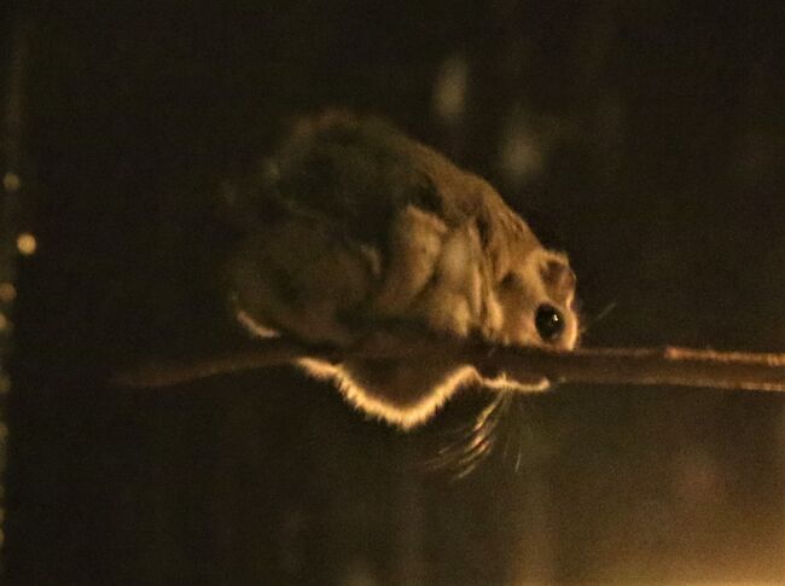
Prompt: I want to know how far point (356, 206) is from the camera.
Response: ~585 mm

Prompt: I want to know how far the small furry animal is from the camera.
Response: ~579 mm

Prompt: I want to know how far point (393, 268) is from the camera.
Response: ~580 mm

